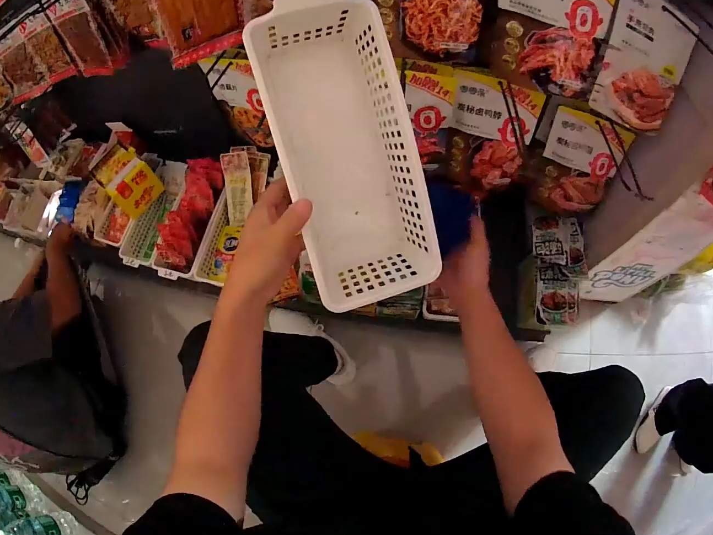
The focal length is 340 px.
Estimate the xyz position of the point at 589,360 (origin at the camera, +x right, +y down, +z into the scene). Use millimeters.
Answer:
(703, 294, 815)

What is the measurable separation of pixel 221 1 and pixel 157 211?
2.000ft

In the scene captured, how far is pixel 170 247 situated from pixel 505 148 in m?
0.744

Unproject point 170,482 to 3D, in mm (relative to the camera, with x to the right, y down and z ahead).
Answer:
(-191, 239, 269)

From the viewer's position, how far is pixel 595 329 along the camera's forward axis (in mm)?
841

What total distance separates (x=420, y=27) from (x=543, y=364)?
0.807 meters

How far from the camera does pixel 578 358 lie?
0.817 meters

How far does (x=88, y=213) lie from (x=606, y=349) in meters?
1.597

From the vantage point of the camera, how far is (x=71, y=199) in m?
0.739

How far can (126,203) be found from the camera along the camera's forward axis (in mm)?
699

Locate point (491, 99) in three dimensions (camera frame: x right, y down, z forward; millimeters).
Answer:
(252, -296, 526)

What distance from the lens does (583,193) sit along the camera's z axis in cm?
58.8

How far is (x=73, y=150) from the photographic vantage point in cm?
81.6

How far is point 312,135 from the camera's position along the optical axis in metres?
0.354

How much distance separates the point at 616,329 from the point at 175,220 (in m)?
1.313

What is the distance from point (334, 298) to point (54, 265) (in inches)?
29.89

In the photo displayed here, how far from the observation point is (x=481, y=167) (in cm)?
61.9

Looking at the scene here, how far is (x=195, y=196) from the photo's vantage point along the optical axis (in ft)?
2.405
